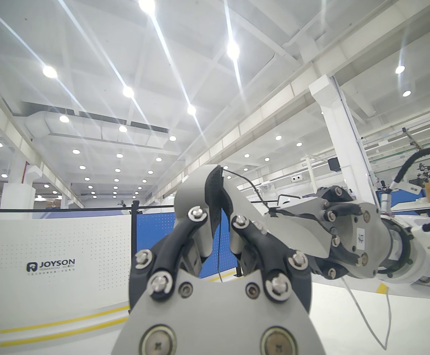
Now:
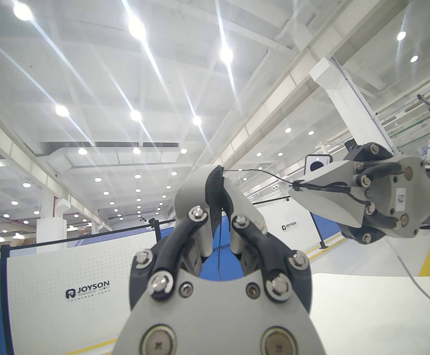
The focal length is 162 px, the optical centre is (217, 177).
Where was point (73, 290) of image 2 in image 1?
[35, 264]
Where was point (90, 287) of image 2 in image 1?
[54, 263]
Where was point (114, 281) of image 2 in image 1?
[80, 260]
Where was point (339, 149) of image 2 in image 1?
[322, 164]
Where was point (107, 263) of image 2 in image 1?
[76, 241]
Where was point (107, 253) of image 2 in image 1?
[77, 230]
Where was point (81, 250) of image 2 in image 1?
[49, 224]
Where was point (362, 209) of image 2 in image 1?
moved
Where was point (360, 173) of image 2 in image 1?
moved
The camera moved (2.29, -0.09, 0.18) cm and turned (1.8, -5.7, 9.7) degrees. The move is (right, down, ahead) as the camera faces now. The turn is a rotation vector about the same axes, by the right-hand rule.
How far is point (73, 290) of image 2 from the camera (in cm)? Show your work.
In image 1: (35, 264)
Lens distortion: too large to triangulate
Estimated depth ≈ 115.4 cm
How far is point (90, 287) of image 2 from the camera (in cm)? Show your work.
In image 1: (54, 263)
Lens distortion: too large to triangulate
Estimated depth ≈ 119.8 cm
